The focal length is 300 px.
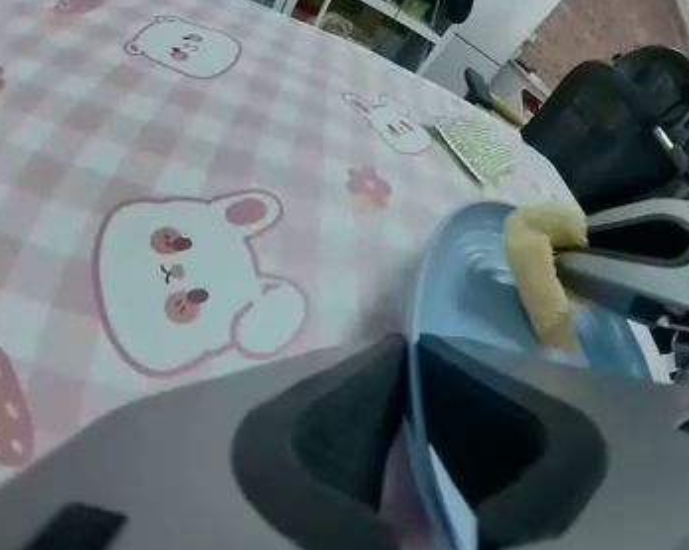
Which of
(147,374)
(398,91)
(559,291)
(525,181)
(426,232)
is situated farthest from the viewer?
(525,181)

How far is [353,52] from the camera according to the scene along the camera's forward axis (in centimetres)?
28.0

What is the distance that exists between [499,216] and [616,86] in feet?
1.876

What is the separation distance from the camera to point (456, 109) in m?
0.336

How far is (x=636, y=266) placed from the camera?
0.122 m

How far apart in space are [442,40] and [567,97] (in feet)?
4.661

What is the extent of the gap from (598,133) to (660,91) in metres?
0.171

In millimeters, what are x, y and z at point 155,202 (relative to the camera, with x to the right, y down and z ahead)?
(-85, -28, 124)

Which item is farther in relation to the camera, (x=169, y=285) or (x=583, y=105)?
(x=583, y=105)

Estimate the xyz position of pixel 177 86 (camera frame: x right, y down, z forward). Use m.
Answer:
(-0.109, -0.108, 0.152)

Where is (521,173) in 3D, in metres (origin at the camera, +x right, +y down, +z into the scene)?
(0.231, -0.125, 0.330)

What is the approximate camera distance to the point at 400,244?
17.8cm

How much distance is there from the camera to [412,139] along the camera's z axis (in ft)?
0.798

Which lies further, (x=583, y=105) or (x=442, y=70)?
(x=442, y=70)

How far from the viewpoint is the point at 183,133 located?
14.3cm

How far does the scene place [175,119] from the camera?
14.3 cm

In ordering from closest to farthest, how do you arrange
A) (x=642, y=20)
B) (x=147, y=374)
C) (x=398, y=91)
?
(x=147, y=374), (x=398, y=91), (x=642, y=20)

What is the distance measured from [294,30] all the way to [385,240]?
10.06 inches

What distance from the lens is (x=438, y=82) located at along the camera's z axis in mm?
1704

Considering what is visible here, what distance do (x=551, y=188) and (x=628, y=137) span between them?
38.6 centimetres

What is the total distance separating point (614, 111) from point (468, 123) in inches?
18.52

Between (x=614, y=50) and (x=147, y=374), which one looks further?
(x=614, y=50)

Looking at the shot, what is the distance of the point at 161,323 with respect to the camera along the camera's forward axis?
0.108 m
